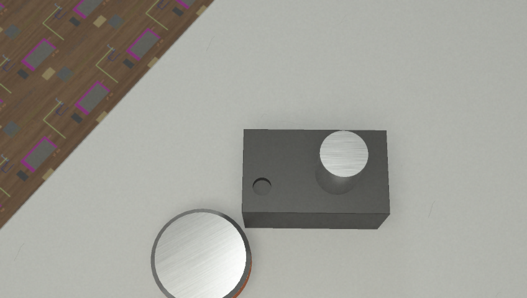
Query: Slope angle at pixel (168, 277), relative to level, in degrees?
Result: 0°
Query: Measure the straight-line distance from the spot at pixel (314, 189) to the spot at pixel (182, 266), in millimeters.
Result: 128 millimeters
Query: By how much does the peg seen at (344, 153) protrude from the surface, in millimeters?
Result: 57 millimeters
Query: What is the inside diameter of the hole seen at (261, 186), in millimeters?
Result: 15 millimeters
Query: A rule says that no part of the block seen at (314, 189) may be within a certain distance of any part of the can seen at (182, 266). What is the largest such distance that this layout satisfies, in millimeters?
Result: 5 millimeters
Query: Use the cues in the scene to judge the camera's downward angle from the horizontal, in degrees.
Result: 73°
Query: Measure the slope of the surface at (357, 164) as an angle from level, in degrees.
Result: 0°
